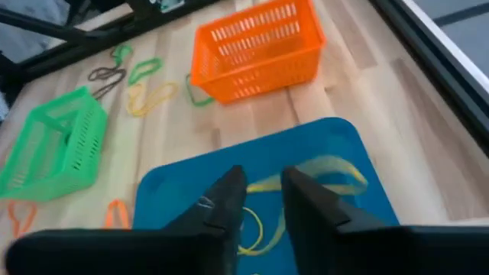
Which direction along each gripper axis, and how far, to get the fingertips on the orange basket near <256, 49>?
right by 8 millimetres, then up by 46 millimetres, then forward by 283 millimetres
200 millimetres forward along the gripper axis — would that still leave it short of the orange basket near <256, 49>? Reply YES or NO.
YES
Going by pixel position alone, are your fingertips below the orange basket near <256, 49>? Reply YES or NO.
YES
